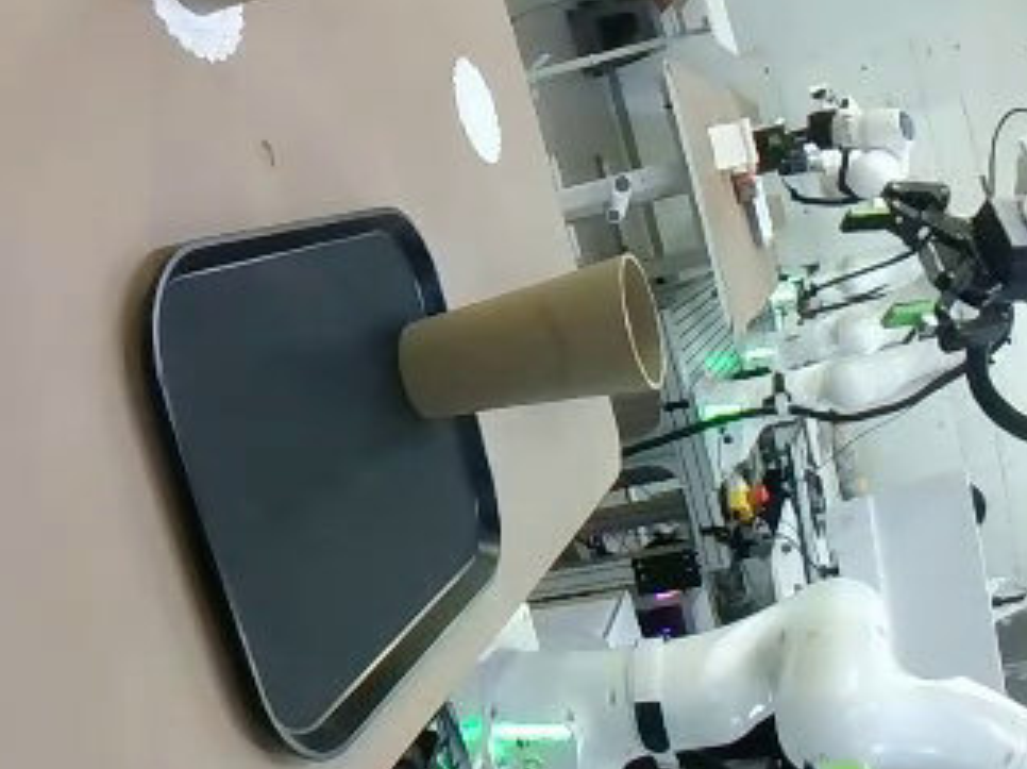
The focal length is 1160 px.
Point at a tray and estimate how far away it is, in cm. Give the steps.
Location: (342, 508)
Opposite edges: (264, 234), (391, 692)
Span in the image = √((391 - 264)² + (692 - 234)²) = 475 px
True span ≈ 26.2 cm
Distance = focal length × true span / span in the image = 1160 × 26.2 / 475 = 64.0 cm
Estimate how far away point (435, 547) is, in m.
0.745
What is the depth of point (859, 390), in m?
2.432
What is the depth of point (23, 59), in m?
0.454
